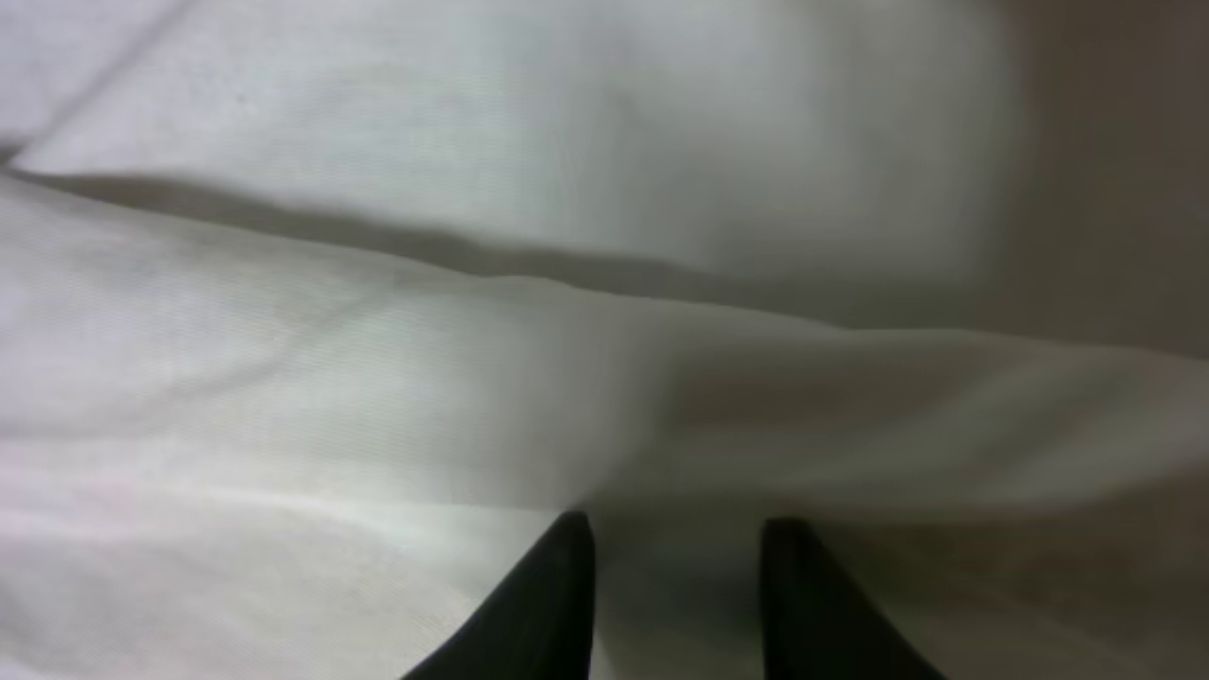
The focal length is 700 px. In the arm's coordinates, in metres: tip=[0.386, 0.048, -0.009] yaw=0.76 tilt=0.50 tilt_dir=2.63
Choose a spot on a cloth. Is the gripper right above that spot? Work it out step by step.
Cloth: at (687, 229)
Where the gripper would land: (678, 561)
Offset right in the picture ≈ 0.000 m
Offset up in the picture ≈ 0.047 m
Picture right, in the arm's axes = (cos(yaw), sin(yaw)) = (cos(0.76), sin(0.76)) = (0.725, 0.689)
Picture up, in the arm's axes = (-sin(yaw), cos(yaw)) = (-0.689, 0.725)
Move = offset right × picture right + offset up × picture up = 0.000 × (0.725, 0.689) + 0.047 × (-0.689, 0.725) = (-0.032, 0.034) m
Goal = tip + move = (0.386, 0.048) + (-0.032, 0.034) = (0.354, 0.082) m
Length of the move = √((-0.032)² + 0.034²) = 0.047 m
Lined up (within 0.02 m)? 0.047 ≥ 0.02, so no
